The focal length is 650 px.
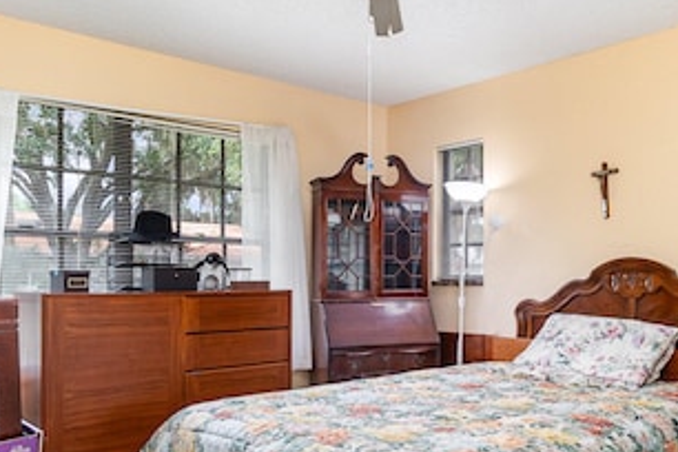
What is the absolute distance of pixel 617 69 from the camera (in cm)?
391

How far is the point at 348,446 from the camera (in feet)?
6.81

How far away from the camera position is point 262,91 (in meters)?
4.93

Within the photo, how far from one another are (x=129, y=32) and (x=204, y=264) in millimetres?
1386

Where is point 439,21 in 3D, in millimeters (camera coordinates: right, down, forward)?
(573, -1099, 3716)

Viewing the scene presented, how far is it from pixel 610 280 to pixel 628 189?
56 centimetres

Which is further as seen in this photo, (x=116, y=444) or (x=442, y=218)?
(x=442, y=218)

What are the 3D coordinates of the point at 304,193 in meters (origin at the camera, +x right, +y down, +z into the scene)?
(-0.23, -0.21, 5.03)

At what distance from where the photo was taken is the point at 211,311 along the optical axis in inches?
151

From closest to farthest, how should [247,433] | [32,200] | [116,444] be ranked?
1. [247,433]
2. [116,444]
3. [32,200]

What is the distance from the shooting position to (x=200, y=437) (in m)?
2.56

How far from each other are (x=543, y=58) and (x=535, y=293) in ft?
4.99

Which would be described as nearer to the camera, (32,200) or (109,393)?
(109,393)

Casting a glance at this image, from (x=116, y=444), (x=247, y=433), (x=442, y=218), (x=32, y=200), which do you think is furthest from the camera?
(x=442, y=218)

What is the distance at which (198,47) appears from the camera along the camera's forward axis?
4.36 m

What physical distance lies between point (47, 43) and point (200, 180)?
1.12 metres

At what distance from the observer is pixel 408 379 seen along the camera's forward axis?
11.2ft

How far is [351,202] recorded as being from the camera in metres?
4.92

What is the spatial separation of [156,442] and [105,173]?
6.66 feet

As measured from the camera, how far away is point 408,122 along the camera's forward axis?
5.37 m

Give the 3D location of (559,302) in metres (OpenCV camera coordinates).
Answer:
(1.42, 0.49, 3.99)

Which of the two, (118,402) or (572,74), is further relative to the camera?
(572,74)

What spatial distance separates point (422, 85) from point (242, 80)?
1.27m
